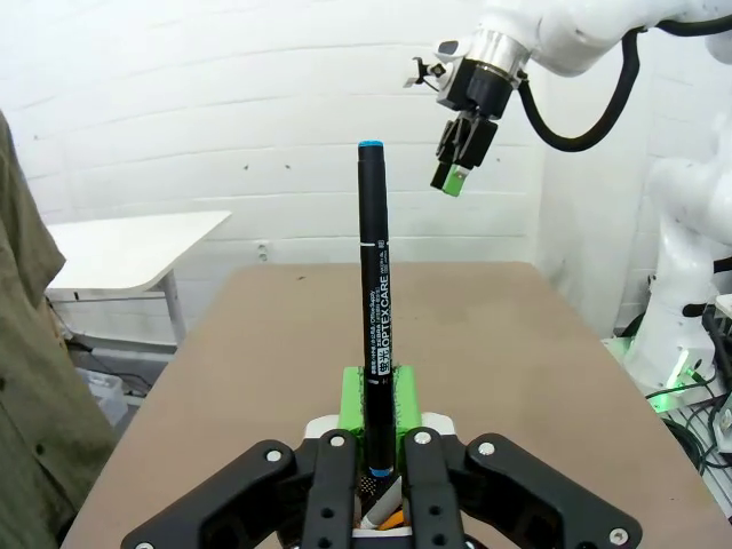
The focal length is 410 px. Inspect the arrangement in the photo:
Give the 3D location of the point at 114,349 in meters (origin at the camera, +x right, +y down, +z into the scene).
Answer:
(-1.299, 0.360, 1.862)

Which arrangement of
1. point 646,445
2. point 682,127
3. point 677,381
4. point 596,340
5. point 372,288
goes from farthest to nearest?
1. point 682,127
2. point 677,381
3. point 596,340
4. point 646,445
5. point 372,288

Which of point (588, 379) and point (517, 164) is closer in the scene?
point (588, 379)

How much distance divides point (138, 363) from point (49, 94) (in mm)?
1430

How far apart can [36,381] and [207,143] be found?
1.449 meters

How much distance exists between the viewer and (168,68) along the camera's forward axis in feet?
4.823

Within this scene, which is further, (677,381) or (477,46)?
(677,381)

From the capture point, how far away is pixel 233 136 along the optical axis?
1.600m

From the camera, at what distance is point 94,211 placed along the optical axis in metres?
1.711

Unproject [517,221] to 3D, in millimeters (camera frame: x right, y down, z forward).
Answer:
(651, -251, 1687)

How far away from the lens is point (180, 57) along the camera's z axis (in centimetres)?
145.5

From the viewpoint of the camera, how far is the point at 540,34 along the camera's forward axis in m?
0.445

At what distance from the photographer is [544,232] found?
1.604m

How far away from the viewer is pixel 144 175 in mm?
1654

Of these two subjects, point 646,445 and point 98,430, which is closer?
point 646,445

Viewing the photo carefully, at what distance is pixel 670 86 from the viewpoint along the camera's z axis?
1.474 meters

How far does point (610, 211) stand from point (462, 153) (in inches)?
56.27

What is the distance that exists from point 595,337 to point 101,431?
2.363ft

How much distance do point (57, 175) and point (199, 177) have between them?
831 millimetres

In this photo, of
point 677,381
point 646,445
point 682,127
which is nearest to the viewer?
point 646,445

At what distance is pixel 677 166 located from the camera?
0.527m

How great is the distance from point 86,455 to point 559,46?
81.7 centimetres

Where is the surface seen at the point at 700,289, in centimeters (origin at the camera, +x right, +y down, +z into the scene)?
(55.2, 1.6, 52.4)
